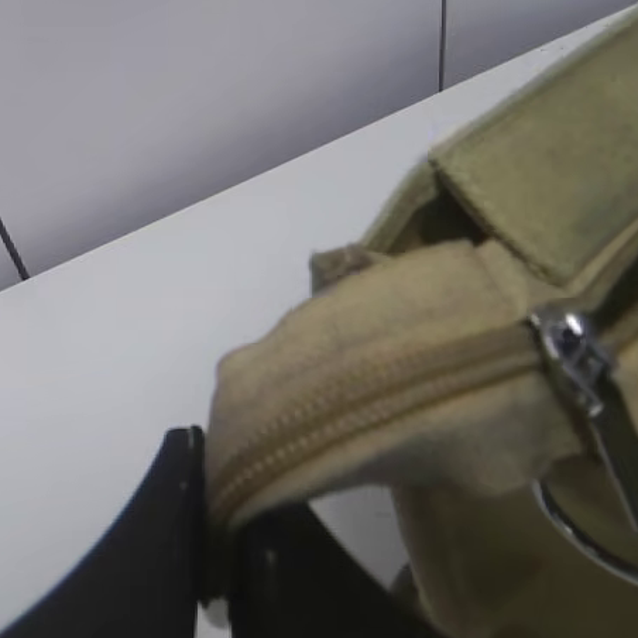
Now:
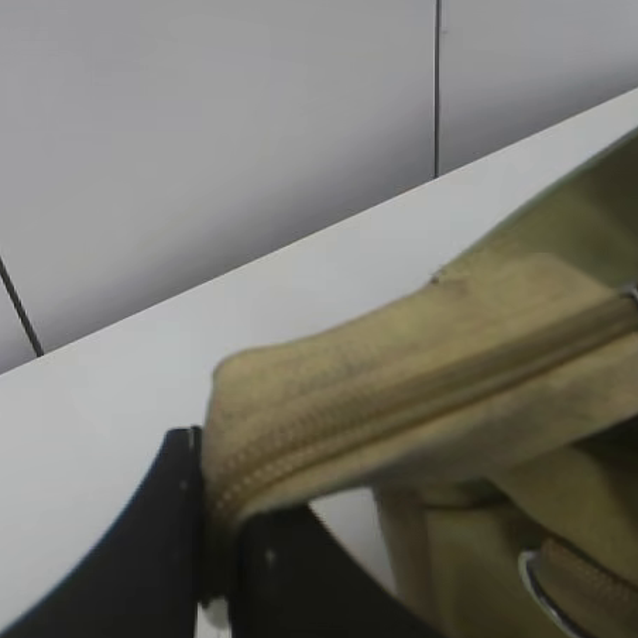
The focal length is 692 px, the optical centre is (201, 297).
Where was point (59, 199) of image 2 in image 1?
[39, 111]
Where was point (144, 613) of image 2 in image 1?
on the gripper
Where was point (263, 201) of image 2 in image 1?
[257, 115]
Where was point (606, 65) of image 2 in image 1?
out of view
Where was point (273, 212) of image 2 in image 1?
[268, 128]
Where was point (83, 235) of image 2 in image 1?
[66, 150]
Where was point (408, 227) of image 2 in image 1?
[411, 141]
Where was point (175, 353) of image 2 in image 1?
[166, 275]
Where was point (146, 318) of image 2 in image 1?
[134, 239]
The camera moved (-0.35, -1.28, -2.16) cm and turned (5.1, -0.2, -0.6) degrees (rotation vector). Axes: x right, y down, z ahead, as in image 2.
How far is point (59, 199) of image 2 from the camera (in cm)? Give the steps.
In image 1: (39, 111)
Lens distortion: small
With the camera's turn undone = (39, 111) rotated by (-5.1, 0.2, 0.6) degrees = (46, 174)
Disparity in y = 174 - 199 = -25 px
Pixels from centre = 174 - 297 = -123 px
Depth = (focal length × move down - pixels from centre × move ahead) / disparity = (692 × (-1.28) - (-123) × (-2.16)) / (-25) = (-885.76 - 265.68) / (-25) = -1151.44 / (-25) = 46.1 cm
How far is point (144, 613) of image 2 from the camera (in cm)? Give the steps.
In image 1: it moves with the camera, so can't triangulate
Depth by eye ≈ 6.8 cm
